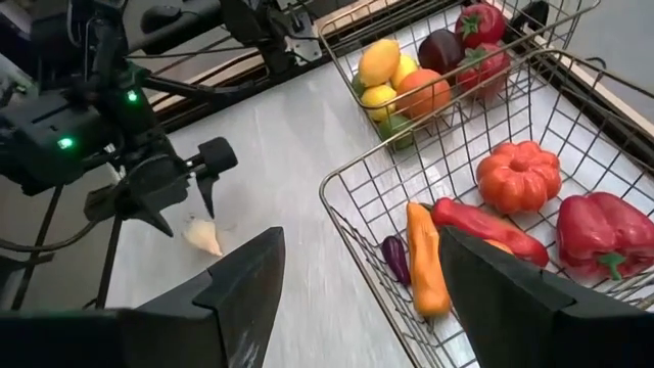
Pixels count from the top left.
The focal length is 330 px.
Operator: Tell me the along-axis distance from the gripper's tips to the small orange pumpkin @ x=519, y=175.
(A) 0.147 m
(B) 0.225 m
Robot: (B)
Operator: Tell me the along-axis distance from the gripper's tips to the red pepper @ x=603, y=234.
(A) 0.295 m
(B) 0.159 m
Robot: (B)
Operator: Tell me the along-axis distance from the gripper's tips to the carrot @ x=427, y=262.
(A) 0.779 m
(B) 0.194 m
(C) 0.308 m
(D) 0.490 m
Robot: (B)
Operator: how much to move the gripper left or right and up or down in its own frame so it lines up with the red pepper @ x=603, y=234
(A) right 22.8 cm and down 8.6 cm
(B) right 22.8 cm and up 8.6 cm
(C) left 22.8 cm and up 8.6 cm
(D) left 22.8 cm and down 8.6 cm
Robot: (A)
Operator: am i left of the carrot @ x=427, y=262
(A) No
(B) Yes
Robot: (B)
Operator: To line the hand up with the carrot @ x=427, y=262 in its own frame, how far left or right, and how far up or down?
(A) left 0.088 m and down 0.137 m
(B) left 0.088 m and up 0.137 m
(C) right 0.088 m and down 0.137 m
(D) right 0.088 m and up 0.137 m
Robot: (C)
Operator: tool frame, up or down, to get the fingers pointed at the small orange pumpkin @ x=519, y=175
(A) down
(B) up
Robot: (A)
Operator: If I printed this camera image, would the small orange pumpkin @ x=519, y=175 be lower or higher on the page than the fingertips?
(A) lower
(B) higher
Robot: (B)
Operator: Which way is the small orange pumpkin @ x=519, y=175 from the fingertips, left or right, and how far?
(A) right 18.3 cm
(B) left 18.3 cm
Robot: (A)
